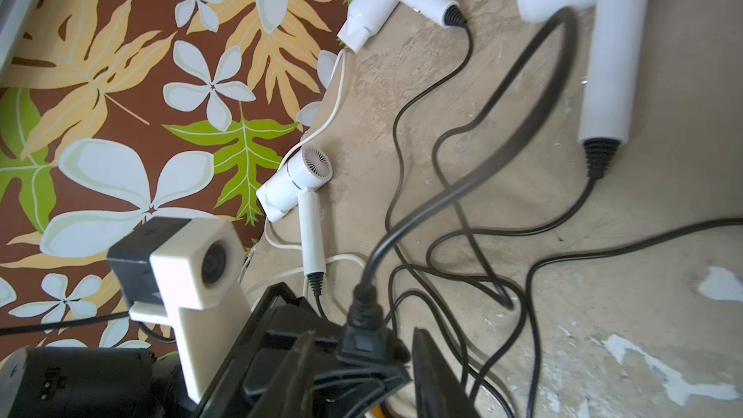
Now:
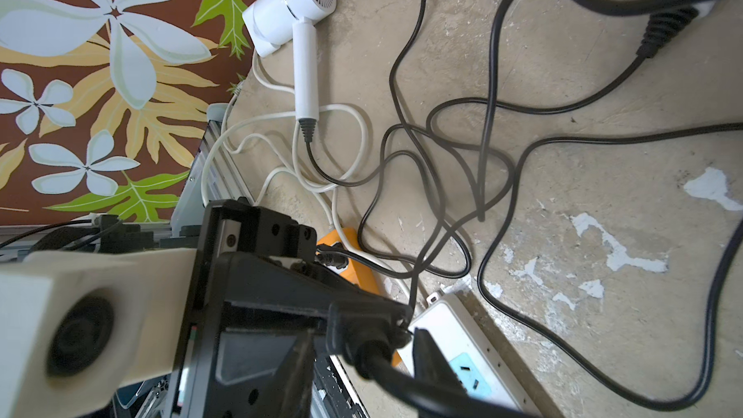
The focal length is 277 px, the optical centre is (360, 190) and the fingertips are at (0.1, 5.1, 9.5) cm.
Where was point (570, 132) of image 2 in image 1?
[563, 251]
